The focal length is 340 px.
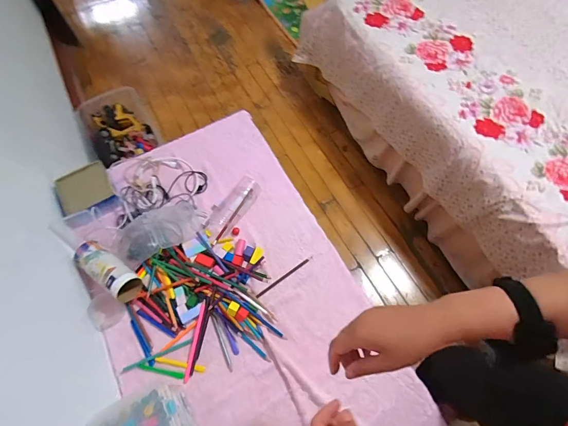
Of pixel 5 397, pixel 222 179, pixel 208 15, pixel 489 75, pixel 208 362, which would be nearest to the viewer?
pixel 5 397

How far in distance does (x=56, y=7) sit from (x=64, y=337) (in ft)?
5.598

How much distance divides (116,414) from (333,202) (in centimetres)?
106.9

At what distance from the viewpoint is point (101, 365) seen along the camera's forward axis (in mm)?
697

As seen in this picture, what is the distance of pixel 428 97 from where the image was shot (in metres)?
1.092

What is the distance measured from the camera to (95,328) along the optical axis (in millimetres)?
743

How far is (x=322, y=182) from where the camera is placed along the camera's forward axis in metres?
1.462

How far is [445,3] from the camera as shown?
1289mm

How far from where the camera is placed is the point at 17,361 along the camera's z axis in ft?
2.015

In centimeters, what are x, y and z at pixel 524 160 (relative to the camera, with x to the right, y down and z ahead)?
(69.6, -15.3, 99.2)

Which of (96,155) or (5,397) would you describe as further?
(96,155)

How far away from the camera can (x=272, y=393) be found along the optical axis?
691 mm

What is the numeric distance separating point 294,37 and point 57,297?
1651 mm

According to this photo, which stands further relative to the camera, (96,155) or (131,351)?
(96,155)

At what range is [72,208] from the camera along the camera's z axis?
83.3 centimetres

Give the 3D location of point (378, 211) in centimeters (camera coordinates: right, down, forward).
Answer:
(38.4, -0.5, 139.4)

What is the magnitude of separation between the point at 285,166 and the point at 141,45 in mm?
974

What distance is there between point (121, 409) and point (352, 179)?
3.754ft

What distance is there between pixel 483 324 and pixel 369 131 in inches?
43.27

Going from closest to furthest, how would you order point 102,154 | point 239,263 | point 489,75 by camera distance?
point 239,263
point 489,75
point 102,154

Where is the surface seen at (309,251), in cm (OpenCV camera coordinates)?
(6.2, 9.4, 83.1)

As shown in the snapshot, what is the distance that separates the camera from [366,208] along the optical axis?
140.8 centimetres

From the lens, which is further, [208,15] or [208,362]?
[208,15]
